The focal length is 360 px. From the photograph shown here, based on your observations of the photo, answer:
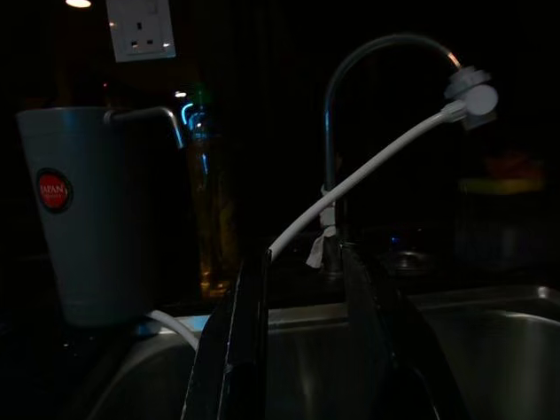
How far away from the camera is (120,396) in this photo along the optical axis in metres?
0.38

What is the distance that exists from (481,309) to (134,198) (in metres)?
0.44

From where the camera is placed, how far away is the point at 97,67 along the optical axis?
0.47m

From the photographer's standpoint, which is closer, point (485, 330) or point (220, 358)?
point (220, 358)

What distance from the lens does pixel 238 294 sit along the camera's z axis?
8.1 cm

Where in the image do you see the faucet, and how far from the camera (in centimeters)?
[329,130], 45.0 centimeters

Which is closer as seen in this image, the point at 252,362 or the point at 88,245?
the point at 252,362

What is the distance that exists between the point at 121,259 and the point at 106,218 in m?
0.05

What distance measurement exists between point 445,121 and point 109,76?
0.42 metres

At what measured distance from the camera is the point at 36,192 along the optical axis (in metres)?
0.37

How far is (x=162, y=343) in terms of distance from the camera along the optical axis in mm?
416

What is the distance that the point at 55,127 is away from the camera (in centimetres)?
34.8

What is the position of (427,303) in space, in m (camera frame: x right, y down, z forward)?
(0.191, 0.121, 0.464)

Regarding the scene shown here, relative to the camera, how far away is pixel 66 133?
1.147 feet

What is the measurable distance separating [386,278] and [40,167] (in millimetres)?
385

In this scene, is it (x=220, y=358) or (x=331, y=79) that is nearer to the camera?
(x=220, y=358)

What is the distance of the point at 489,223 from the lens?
1.609 ft

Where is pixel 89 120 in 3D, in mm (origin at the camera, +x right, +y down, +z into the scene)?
(-188, -89, 353)
